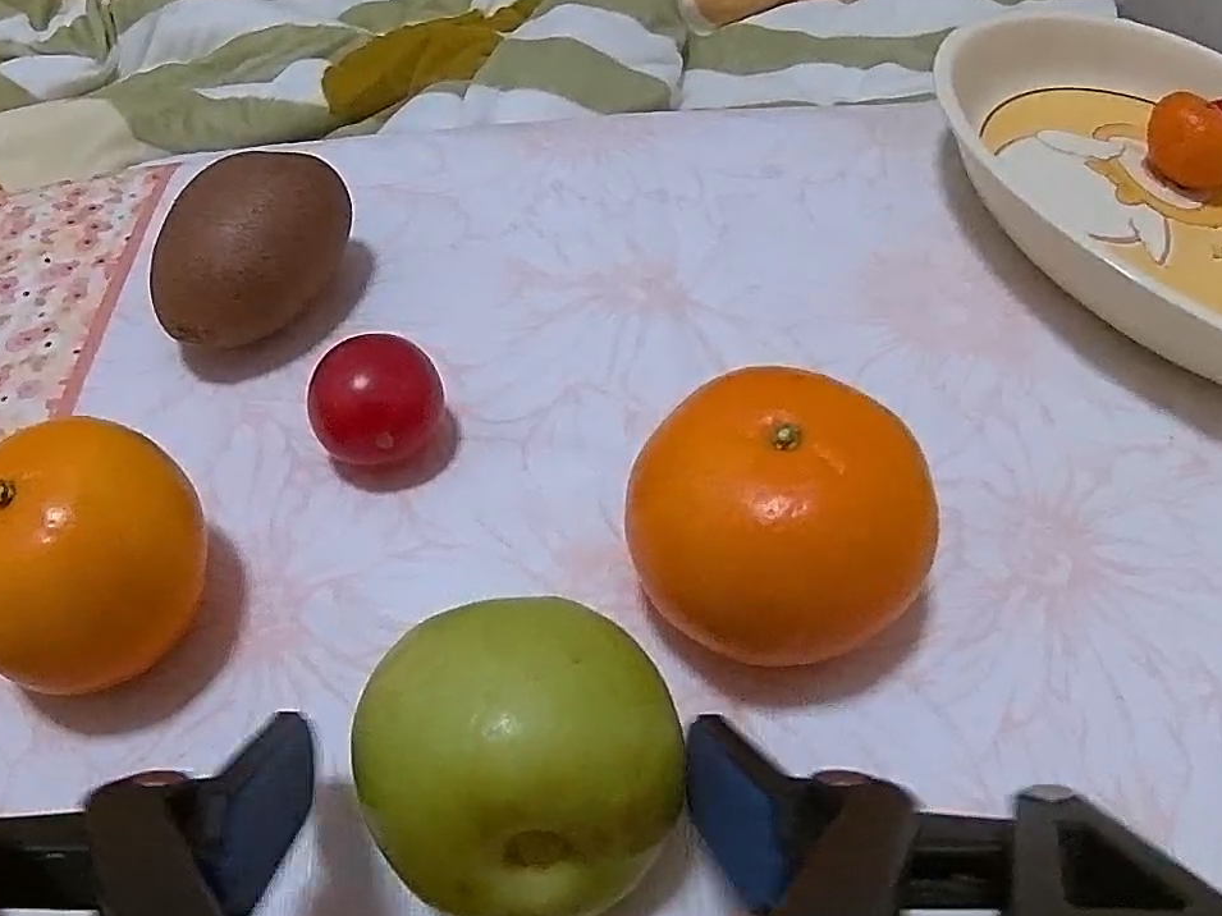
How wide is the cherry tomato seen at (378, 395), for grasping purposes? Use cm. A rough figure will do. About 3 cm across.
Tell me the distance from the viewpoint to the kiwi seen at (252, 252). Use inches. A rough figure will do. 9 in, roughly.
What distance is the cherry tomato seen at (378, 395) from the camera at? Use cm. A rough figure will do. Around 21 cm.
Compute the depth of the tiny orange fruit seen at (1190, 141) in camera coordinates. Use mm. It's roughly 241 mm from the lens.
